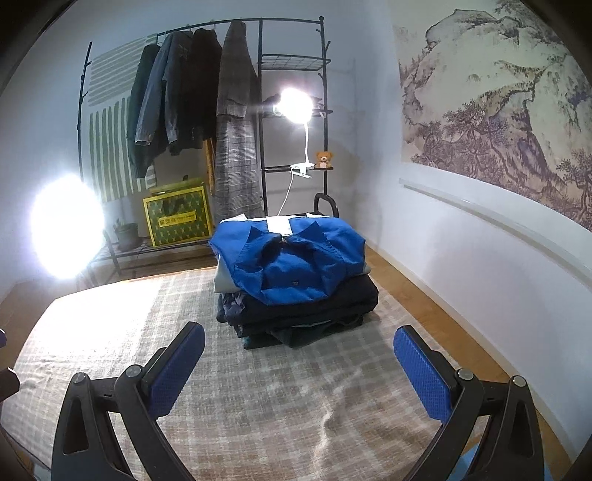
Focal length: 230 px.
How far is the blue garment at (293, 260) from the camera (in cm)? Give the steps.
Real size ≈ 26.2 cm
Edges: (226, 264), (364, 256)
Size in the image = √((364 − 226)² + (264 − 256)²) = 138 px
Depth = focal length × real size / size in the image = 230 × 26.2 / 138 = 43.7 cm
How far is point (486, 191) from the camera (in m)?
0.616
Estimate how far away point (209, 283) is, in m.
0.586
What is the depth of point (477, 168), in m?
0.624
